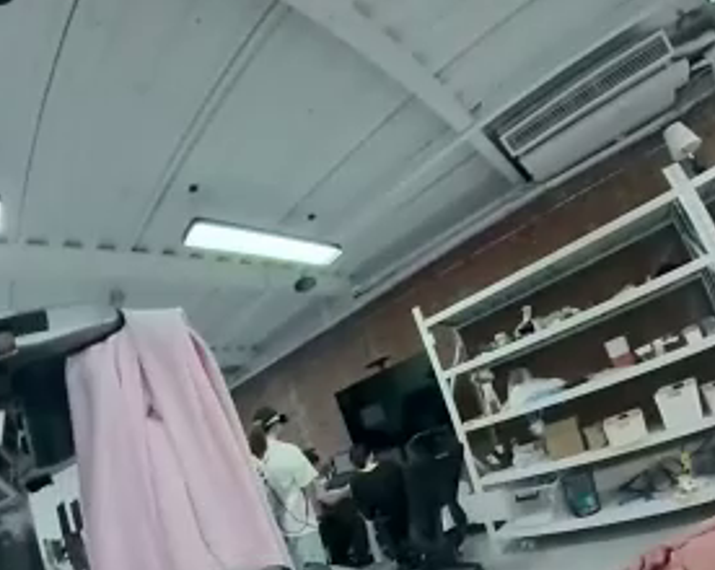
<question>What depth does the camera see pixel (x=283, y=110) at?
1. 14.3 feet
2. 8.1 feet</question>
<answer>2.</answer>
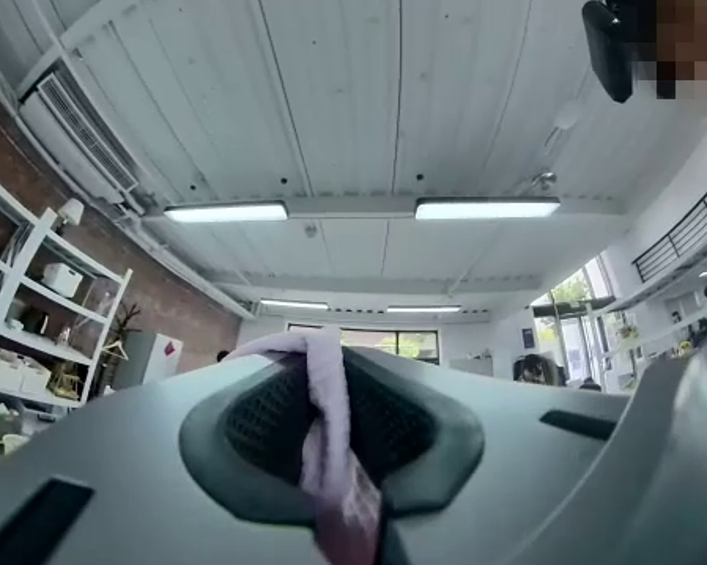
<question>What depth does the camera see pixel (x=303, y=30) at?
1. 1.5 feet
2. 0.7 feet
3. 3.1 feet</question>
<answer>3.</answer>
